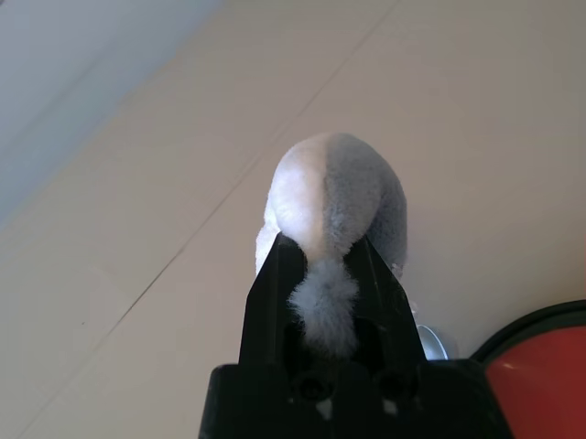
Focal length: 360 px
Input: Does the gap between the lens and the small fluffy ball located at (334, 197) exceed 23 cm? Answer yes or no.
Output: No
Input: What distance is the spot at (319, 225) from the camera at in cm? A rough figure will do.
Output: 10 cm
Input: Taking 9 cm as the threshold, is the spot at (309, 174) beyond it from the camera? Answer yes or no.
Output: Yes
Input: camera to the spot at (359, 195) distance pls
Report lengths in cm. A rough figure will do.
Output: 11 cm
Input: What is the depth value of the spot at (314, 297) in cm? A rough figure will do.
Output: 9 cm
